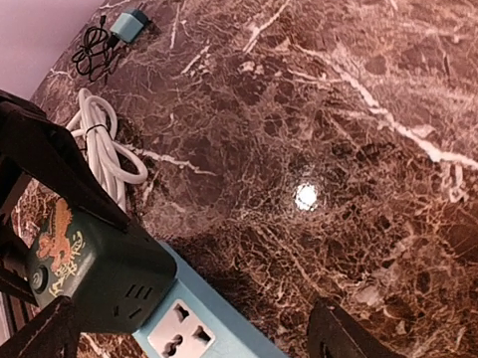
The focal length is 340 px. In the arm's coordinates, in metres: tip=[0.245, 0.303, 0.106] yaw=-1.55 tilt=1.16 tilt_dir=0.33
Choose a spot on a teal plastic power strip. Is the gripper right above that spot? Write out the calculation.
Teal plastic power strip: at (239, 355)
Where the gripper would land: (301, 328)
Error right in the image: about -0.021 m
Error up in the image: about -0.012 m
Image right, in the arm's axes = (cos(yaw), sin(yaw)) = (cos(-1.55), sin(-1.55)) = (0.021, -1.000)
Image up, in the arm's axes = (-sin(yaw), cos(yaw)) = (1.000, 0.021)
Move = error right * image right + error up * image up = -0.021 * (0.021, -1.000) + (-0.012) * (1.000, 0.021) = (-0.012, 0.021) m
Goal = tip + move = (0.245, 0.303) + (-0.012, 0.021) = (0.233, 0.324) m
Distance to move = sqrt((-0.012)^2 + 0.021^2) = 0.024 m
Lined up (within 0.02 m)? 0.024 >= 0.02, so no
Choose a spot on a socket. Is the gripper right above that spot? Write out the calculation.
Socket: at (179, 337)
Where the gripper would land: (301, 328)
Error right in the image: about -0.058 m
Error up in the image: about -0.001 m
Image right, in the arm's axes = (cos(yaw), sin(yaw)) = (cos(-1.55), sin(-1.55)) = (0.021, -1.000)
Image up, in the arm's axes = (-sin(yaw), cos(yaw)) = (1.000, 0.021)
Move = error right * image right + error up * image up = -0.058 * (0.021, -1.000) + (-0.001) * (1.000, 0.021) = (-0.002, 0.058) m
Goal = tip + move = (0.245, 0.303) + (-0.002, 0.058) = (0.243, 0.361) m
Distance to move = sqrt((-0.002)^2 + 0.058^2) = 0.058 m
Lined up (within 0.02 m)? 0.058 >= 0.02, so no
